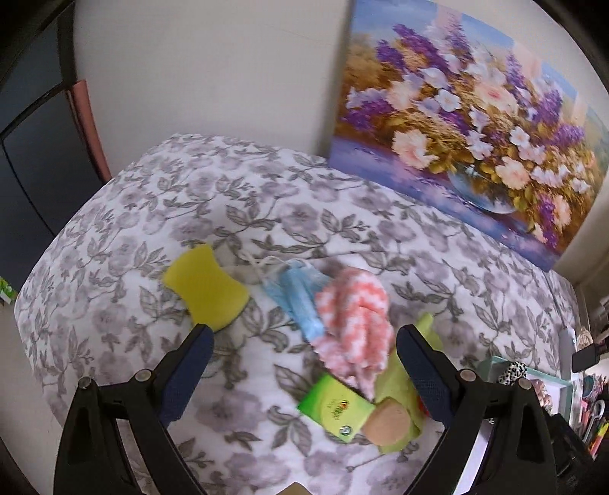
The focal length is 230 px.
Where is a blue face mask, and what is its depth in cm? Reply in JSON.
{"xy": [300, 301], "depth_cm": 24.7}
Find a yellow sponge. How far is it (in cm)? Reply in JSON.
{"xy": [206, 291], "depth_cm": 24.3}
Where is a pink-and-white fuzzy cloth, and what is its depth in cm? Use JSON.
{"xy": [355, 323], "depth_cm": 21.1}
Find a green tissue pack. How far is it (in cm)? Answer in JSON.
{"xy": [335, 409], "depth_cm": 18.8}
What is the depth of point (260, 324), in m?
0.26
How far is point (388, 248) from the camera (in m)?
0.34
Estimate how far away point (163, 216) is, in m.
0.35
